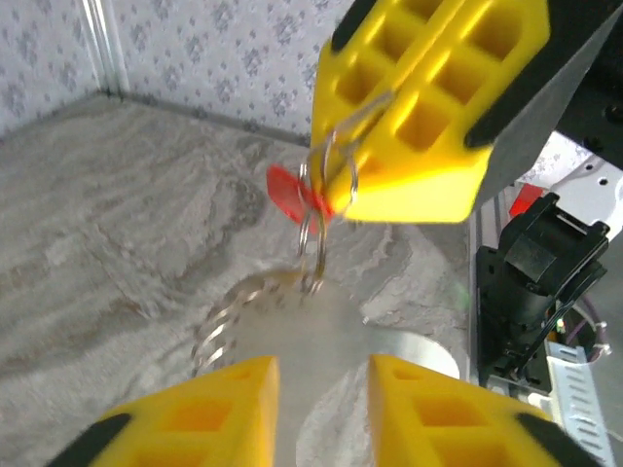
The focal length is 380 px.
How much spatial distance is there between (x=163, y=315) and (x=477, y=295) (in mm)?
359

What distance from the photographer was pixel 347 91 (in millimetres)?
97

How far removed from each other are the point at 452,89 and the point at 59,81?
81.3 centimetres

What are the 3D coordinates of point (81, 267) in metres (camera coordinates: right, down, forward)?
(-0.263, 0.037, 0.424)

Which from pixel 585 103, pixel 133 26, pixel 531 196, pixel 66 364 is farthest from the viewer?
pixel 133 26

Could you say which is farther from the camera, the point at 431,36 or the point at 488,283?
the point at 488,283

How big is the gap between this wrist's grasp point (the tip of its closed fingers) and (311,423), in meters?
0.271

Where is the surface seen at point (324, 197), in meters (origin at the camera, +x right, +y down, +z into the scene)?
(0.002, -0.009, 0.094)

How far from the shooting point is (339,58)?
95 millimetres

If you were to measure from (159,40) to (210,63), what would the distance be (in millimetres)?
108

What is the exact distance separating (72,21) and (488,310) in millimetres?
822

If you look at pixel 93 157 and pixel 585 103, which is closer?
pixel 585 103

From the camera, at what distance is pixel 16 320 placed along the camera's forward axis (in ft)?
1.207

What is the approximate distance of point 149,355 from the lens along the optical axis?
1.174 ft

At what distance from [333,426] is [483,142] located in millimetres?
315

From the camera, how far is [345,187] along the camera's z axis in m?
0.091

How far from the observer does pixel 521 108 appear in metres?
0.075

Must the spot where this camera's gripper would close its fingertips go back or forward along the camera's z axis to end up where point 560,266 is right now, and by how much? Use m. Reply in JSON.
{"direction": "forward", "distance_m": 0.243}

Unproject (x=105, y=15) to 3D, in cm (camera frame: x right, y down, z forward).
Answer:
(-39.1, -40.7, 70.0)

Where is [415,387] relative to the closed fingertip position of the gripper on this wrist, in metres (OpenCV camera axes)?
(0.017, -0.006, -0.021)

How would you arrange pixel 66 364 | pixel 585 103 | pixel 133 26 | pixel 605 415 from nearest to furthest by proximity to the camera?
pixel 585 103, pixel 66 364, pixel 605 415, pixel 133 26

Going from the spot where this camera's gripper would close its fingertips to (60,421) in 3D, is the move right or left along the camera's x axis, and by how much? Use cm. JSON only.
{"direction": "left", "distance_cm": 21.0}

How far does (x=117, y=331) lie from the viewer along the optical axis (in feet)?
1.223

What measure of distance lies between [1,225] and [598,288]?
2.476ft

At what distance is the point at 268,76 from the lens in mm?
697

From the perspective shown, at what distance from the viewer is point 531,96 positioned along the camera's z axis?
74 mm

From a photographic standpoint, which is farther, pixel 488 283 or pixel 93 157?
pixel 93 157
